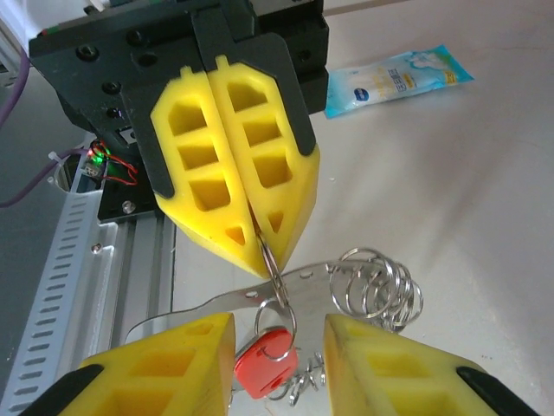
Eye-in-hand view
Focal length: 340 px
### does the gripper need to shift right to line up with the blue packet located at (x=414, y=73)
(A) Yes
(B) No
A

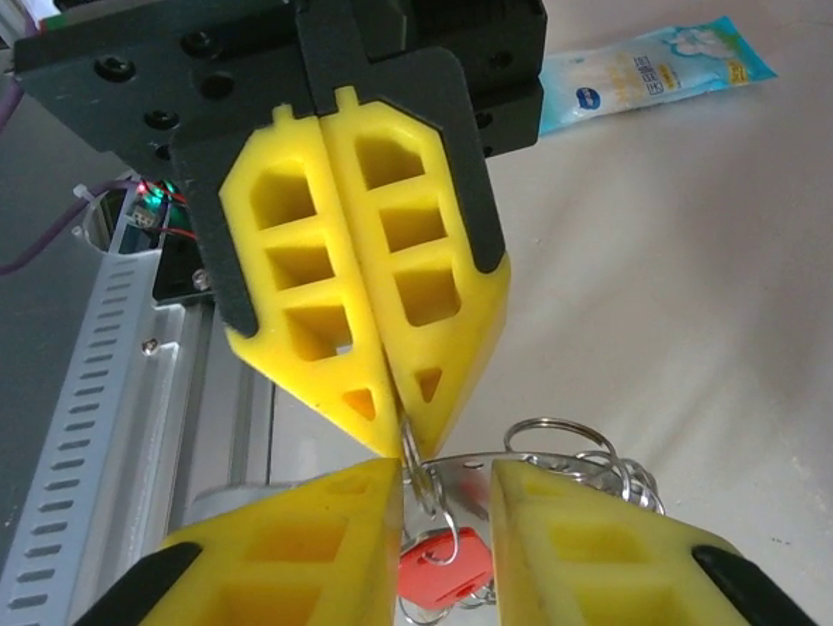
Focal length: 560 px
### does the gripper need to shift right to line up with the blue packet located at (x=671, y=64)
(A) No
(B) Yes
B

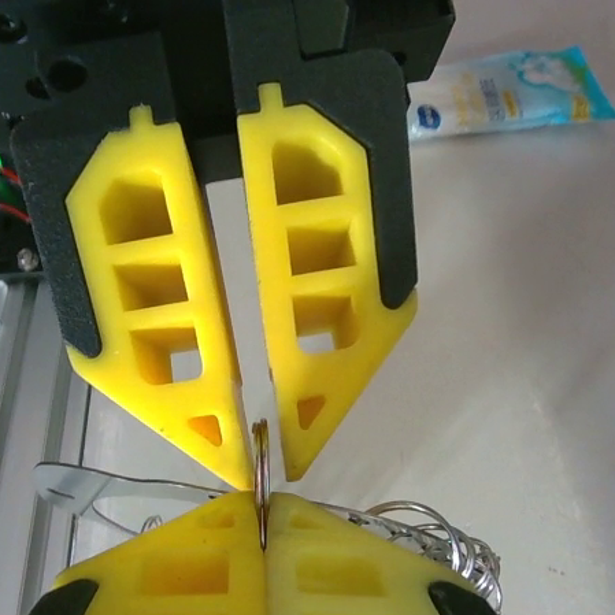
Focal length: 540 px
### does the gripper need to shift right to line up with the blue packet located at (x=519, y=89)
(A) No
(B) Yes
B

